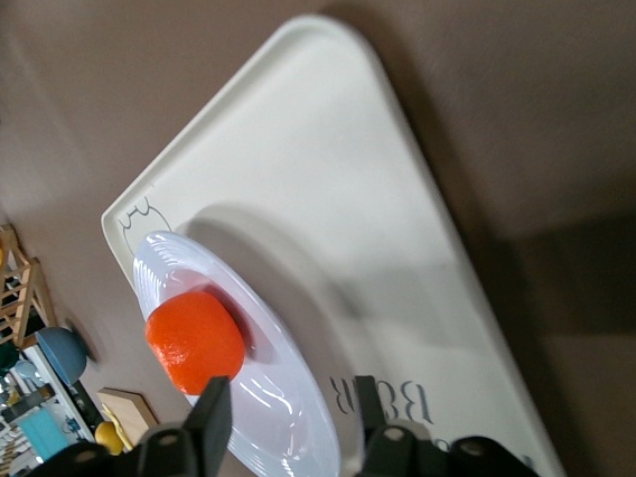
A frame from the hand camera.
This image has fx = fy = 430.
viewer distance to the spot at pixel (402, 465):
101 mm.
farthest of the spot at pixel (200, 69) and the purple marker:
No purple marker in this image.
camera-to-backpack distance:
No backpack in this image.
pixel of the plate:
(261, 393)
